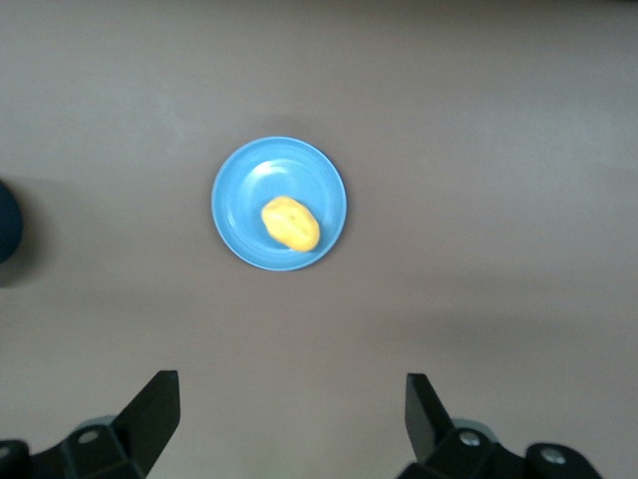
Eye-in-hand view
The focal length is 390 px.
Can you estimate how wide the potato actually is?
Something like 62 millimetres.
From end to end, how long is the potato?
Around 93 millimetres long.
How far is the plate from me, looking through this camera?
Roughly 589 millimetres from the viewpoint.
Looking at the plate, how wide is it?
Close to 203 millimetres.
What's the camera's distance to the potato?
Close to 549 millimetres.
